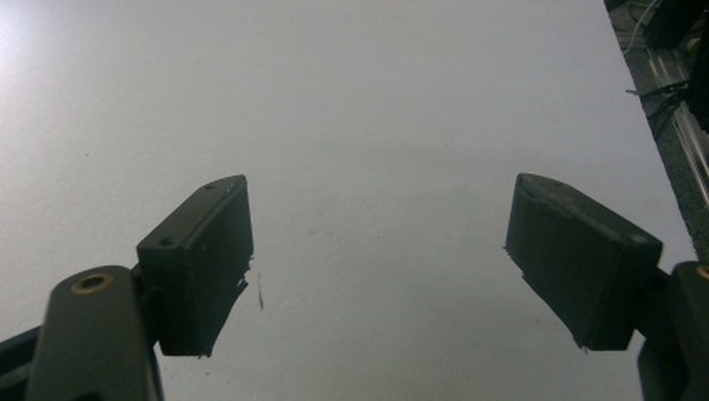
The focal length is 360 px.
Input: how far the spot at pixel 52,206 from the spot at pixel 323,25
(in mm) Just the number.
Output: 178
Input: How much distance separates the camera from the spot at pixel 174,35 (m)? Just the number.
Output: 0.239
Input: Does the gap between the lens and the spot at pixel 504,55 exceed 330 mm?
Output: No
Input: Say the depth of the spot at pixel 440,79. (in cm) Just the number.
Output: 19.5
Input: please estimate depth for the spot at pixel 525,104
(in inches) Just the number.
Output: 7.1
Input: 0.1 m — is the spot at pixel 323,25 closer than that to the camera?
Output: No
